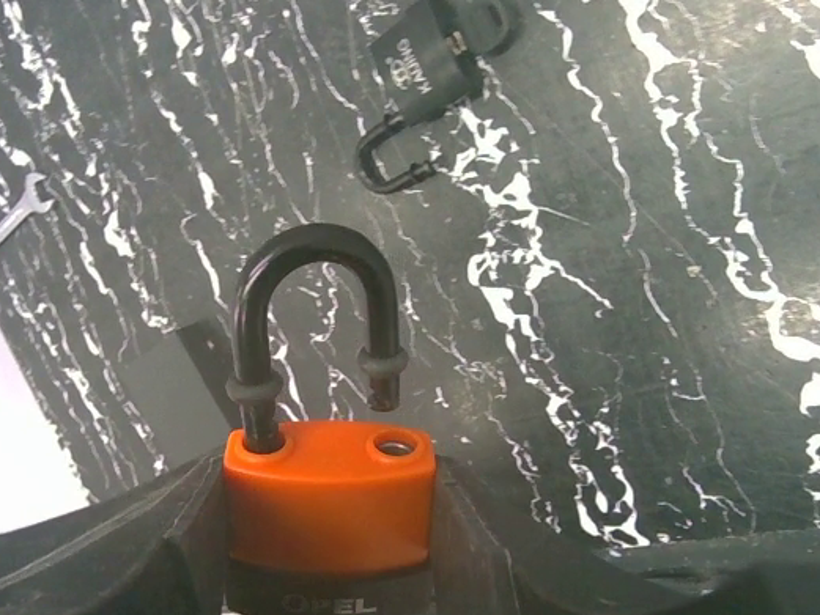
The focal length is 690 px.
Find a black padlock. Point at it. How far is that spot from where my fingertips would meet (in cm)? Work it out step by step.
Where the fingertips would meet: at (334, 472), depth ≈ 14.9 cm
Black padlock: at (427, 51), depth ≈ 37.7 cm
Forward = object depth − fingertip depth = 37.7 − 14.9 = 22.8 cm
Right of the fingertips ≈ 4.9 cm
Down from the fingertips ≈ -20.4 cm
Straight-line distance = √(forward² + right² + down²) = √(22.8² + 4.9² + (-20.4)²) = 31.0 cm
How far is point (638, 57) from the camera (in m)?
0.349
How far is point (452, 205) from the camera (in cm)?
43.1
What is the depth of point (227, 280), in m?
0.558
